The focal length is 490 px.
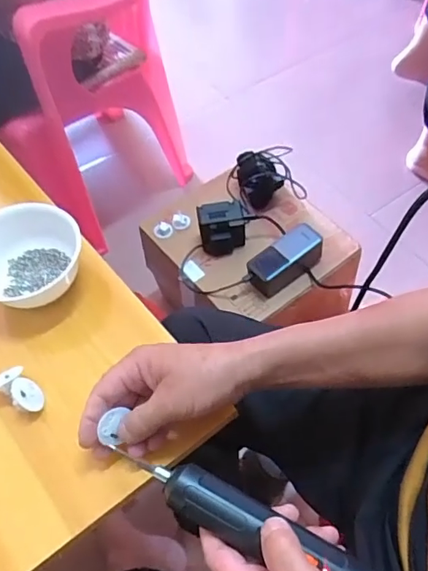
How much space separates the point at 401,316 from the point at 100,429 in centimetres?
26.0

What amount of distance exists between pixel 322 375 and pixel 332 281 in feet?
1.525

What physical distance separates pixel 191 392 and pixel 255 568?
0.133 metres

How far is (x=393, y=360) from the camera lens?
1.283 feet

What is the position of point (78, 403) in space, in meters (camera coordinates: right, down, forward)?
(-0.122, 0.114, 0.459)

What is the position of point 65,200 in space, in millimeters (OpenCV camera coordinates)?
(-298, -159, 1101)

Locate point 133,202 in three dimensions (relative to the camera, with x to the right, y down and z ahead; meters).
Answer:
(-0.191, -0.189, 1.323)

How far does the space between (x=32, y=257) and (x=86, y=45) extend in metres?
0.556

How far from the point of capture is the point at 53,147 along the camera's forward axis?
40.23 inches

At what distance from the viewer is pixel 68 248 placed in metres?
0.542

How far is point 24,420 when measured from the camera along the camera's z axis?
1.487ft

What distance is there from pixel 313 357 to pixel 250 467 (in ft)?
1.540

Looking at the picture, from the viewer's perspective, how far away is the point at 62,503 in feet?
1.337

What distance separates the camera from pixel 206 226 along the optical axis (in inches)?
33.18

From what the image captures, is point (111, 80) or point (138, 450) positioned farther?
point (111, 80)

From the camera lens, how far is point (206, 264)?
876mm

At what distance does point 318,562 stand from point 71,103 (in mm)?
881

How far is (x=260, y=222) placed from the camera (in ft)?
2.941

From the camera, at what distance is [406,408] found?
464 mm
